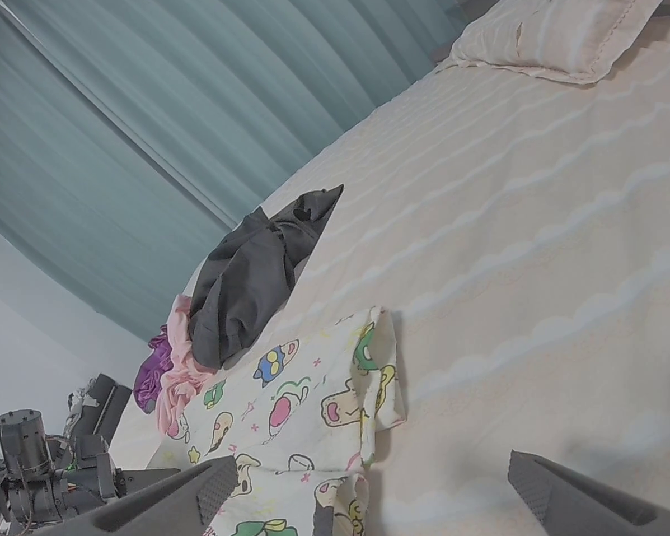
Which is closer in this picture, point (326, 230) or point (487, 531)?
point (487, 531)

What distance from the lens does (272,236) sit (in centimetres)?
42.6

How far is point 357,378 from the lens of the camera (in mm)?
192

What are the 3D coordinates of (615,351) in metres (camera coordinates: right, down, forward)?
(0.143, 0.037, 0.104)

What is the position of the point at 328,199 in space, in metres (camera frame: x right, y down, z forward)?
(-0.014, -0.135, 0.573)

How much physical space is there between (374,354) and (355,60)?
1.50m

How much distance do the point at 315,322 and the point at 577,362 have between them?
0.848 ft

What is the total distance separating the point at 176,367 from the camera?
47.9 centimetres

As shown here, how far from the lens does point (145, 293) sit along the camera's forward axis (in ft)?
6.84

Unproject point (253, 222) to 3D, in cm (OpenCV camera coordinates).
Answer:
(-18.9, -10.7, 67.5)

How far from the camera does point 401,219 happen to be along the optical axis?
1.143ft

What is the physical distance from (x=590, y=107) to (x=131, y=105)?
193.9 cm

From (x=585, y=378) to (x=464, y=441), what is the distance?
0.07 meters

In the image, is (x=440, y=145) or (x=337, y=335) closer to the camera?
(x=337, y=335)

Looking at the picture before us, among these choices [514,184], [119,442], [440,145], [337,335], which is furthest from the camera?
[119,442]

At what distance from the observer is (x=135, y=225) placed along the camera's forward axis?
1.78 m

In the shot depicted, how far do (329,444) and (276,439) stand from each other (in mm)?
51

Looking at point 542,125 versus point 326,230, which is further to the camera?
point 326,230

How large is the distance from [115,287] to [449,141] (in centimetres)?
256.7

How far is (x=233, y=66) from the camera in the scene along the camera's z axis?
128.0cm

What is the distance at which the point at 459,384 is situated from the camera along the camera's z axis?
158mm

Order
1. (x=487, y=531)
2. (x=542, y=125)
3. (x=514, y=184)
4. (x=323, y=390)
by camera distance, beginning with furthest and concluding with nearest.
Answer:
1. (x=542, y=125)
2. (x=514, y=184)
3. (x=323, y=390)
4. (x=487, y=531)

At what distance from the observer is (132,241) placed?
72.59 inches
